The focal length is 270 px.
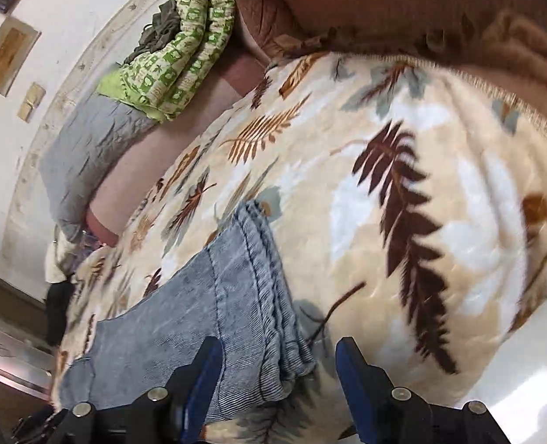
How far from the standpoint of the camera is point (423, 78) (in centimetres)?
21.6

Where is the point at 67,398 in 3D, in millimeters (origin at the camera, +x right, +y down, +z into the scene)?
(-410, 315, 319)

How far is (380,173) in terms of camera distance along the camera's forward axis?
18.9cm

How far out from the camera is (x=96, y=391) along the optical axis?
0.990 feet

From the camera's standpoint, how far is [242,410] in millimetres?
135

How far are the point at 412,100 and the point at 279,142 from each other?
18.4 centimetres

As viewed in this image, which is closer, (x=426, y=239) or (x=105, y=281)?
(x=426, y=239)

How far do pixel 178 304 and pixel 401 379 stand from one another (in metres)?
0.222

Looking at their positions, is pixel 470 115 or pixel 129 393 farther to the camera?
pixel 129 393

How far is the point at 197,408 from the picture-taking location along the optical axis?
7.0 cm

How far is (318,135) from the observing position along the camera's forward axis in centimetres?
29.0

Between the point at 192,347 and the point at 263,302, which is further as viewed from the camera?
the point at 192,347

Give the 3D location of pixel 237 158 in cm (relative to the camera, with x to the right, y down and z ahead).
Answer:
(-5.7, -10.4, 42.3)

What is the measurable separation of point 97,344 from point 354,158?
50.5 centimetres

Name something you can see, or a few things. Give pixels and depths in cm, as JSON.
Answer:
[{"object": "stacked leg hems", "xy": [267, 304], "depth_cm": 17.0}, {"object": "blanket", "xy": [424, 181], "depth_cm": 16.2}]

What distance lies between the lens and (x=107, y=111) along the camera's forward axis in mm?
665

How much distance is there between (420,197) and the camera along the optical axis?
159mm

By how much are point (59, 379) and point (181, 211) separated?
74.5cm
